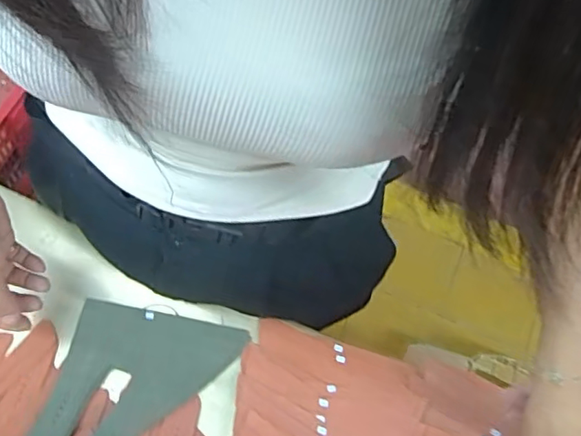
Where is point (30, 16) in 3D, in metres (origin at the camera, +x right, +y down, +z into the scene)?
(-0.080, -0.061, 0.159)

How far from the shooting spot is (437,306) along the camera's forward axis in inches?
53.88

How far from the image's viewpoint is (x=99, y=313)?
0.547m

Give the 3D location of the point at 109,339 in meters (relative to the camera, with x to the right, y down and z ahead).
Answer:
(-0.186, 0.123, 0.538)

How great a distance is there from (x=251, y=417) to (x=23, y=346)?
23.8cm

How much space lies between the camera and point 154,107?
8.48 inches

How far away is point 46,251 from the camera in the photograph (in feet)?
1.876

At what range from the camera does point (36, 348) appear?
0.523 m

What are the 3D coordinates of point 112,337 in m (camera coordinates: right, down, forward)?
(-0.183, 0.121, 0.540)

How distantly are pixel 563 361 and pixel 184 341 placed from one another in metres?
0.324

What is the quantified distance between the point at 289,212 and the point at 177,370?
24.3cm

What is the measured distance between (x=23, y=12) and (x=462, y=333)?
1291 millimetres

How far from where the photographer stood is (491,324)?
4.294 feet

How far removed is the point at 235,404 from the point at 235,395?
0.034 ft

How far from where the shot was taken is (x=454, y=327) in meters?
1.331

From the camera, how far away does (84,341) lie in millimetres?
531

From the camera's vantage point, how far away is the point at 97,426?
492 mm
